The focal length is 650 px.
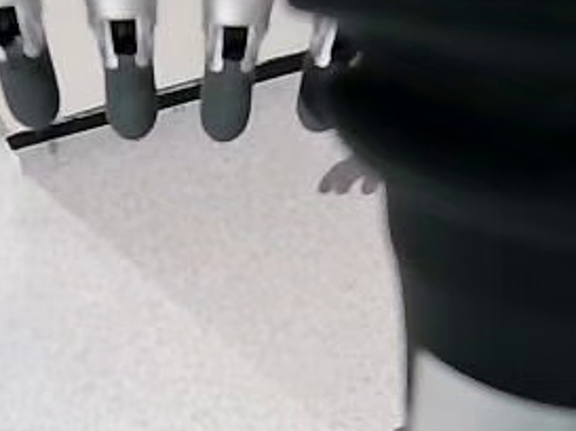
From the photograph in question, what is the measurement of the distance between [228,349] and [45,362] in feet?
0.488

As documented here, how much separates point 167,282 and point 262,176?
0.432 ft

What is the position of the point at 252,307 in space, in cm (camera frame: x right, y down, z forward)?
(-2.8, 7.4, 52.9)

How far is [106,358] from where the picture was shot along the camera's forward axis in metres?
0.492

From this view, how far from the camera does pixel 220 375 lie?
494 millimetres

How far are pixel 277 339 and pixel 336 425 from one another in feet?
0.270

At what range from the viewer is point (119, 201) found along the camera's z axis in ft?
1.875

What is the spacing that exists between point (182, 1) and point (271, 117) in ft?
0.557

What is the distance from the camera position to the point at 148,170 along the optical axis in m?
0.592

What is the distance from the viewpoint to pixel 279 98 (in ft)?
2.102

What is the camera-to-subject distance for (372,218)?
584mm

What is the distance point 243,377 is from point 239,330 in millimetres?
40

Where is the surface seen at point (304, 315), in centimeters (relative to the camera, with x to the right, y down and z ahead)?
(1.4, 8.1, 52.9)

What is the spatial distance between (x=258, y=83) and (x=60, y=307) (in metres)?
0.283

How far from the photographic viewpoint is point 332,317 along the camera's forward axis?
1.737 feet

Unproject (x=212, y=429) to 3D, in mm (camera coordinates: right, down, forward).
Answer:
(-55, 161, 469)

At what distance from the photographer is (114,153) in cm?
59.8

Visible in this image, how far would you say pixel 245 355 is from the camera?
0.505 m
